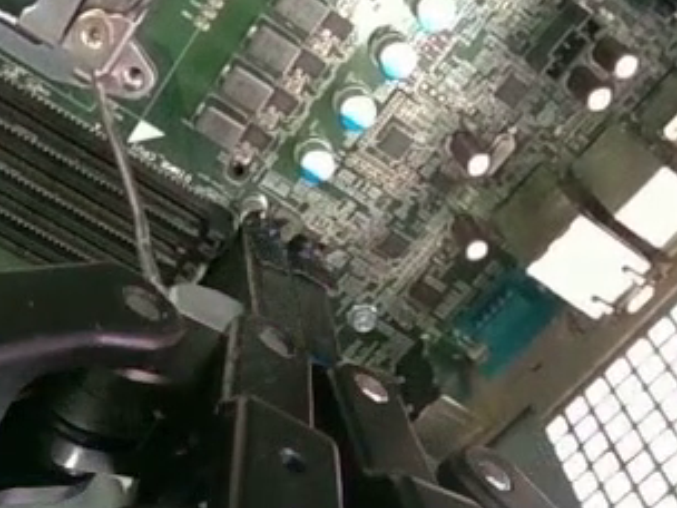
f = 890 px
Depth reading at point (533,339)?
[1] 51.8 centimeters
[2] 14.9 centimeters
[3] 22.6 centimeters
[4] 34.2 centimeters
[3]
At what distance from the camera does point (96,105) appear?
[1] 19.9 centimeters
[2] 43.2 centimeters
[3] 9.2 centimeters
[1]
what's the real distance point (63,16) to point (96,105)
I need it in centimetres.
2.3 centimeters
is point (226,134) more distant from the lens than point (319,482)
[1] No
[2] Yes
[2]
depth from camera for point (139,292)
[1] 2.3 centimeters
[2] 5.0 centimeters
[3] 23.9 centimeters
[4] 10.9 centimeters
[4]
Determine whether point (370,469) is positioned at a distance of less than 8 centimeters from the camera.
[1] No
[2] Yes
[1]
